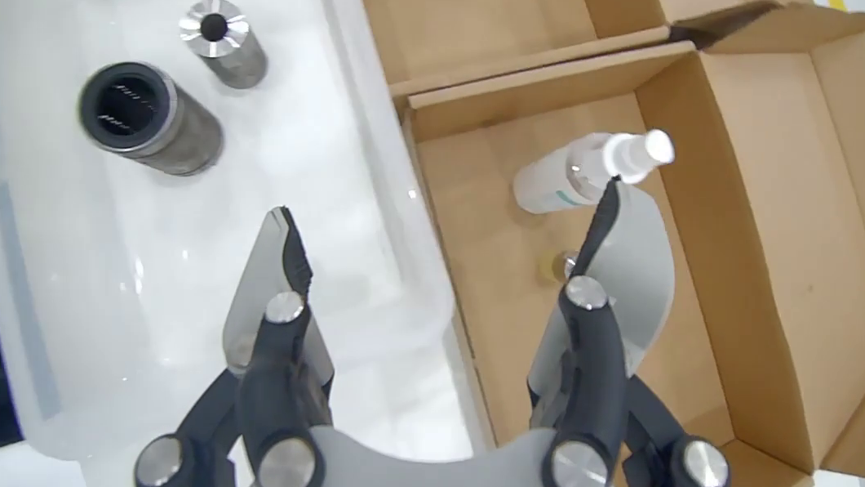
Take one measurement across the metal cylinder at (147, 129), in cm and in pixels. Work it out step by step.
Physical size ~ 5.0 cm
Opposite edges: (136, 160), (168, 76)
Size in pixels = sqrt((168 - 136)**2 + (160 - 76)**2) = 90 px
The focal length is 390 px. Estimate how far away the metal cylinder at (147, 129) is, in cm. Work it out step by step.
Distance = focal length * physical size / size in pixels = 390 * 5.0 / 90 = 21.7 cm
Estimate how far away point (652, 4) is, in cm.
27.1
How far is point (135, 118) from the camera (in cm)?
23.4
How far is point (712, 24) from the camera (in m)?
0.26
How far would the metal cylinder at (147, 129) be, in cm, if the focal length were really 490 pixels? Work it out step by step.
Distance = focal length * physical size / size in pixels = 490 * 5.0 / 90 = 27.2 cm
